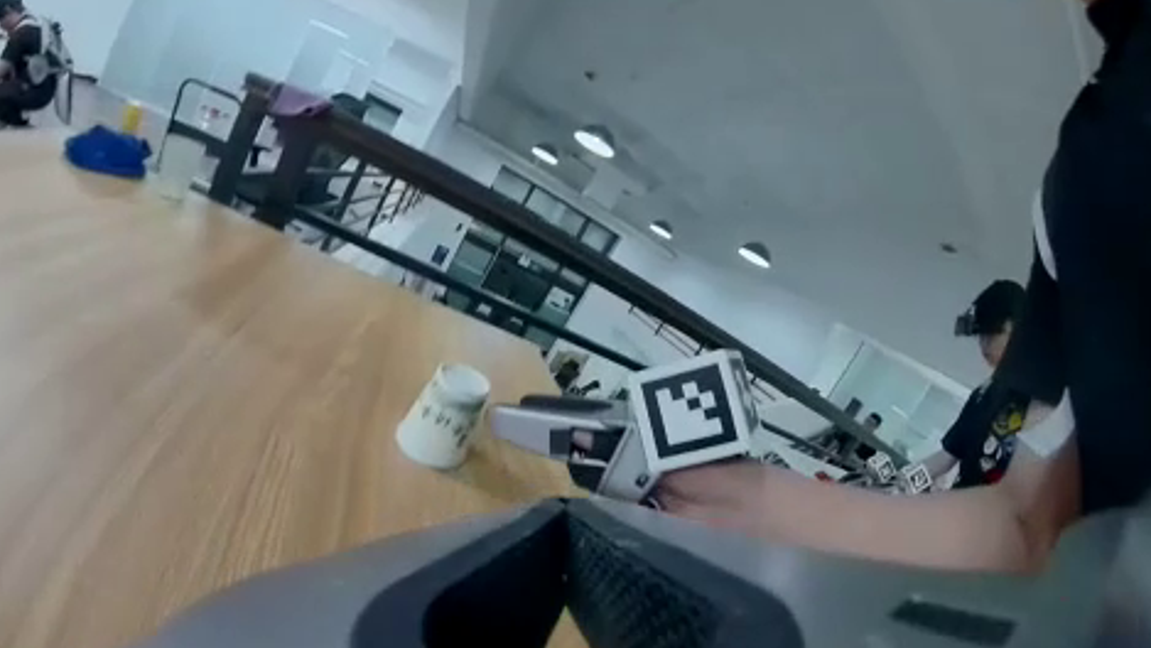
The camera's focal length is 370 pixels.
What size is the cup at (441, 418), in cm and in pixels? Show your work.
Actual size ~ 11.1 cm
Edges: (419, 464), (469, 365)
Size in pixels = sqrt((469 - 419)**2 + (464 - 365)**2) = 111 px
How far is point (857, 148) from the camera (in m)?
3.022
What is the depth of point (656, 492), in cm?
26.0
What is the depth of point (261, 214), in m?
0.698
